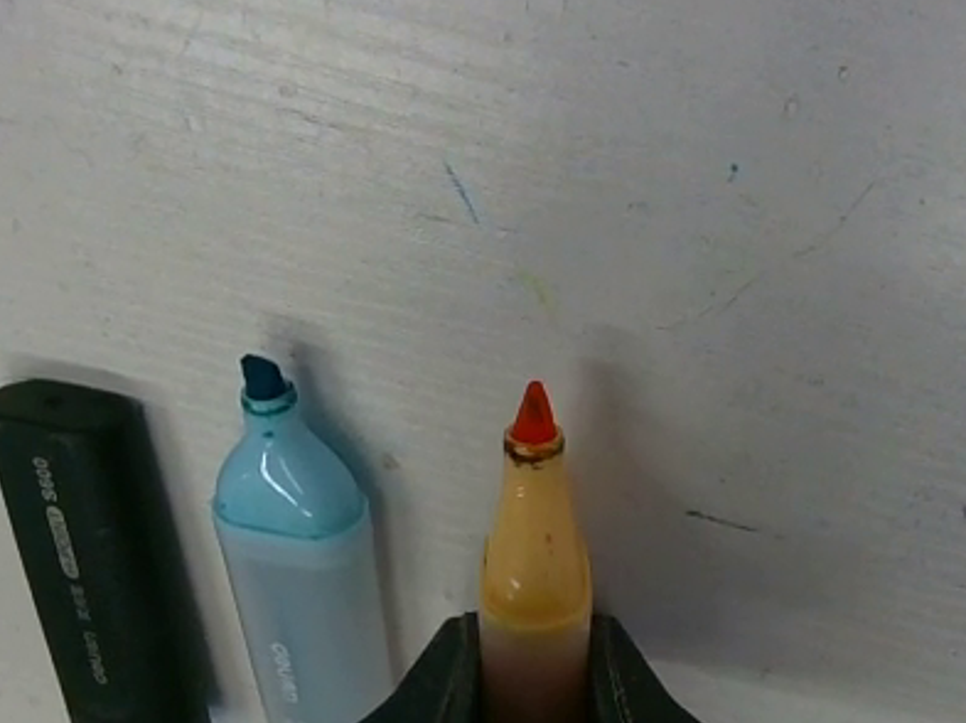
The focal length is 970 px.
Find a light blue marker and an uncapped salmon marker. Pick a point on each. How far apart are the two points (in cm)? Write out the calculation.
Light blue marker: at (298, 569), depth ≈ 14.1 cm
Uncapped salmon marker: at (534, 557), depth ≈ 11.5 cm
Offset across the image ≈ 3.5 cm
Depth offset = 14.1 - 11.5 = 2.6 cm
Distance = √(offset across the image² + depth offset²) = √(3.5² + 2.6²) = 4.4 cm
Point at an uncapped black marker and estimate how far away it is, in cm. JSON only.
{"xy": [102, 569], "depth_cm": 15.3}
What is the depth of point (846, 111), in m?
0.097
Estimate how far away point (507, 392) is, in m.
0.128
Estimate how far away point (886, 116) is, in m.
0.097
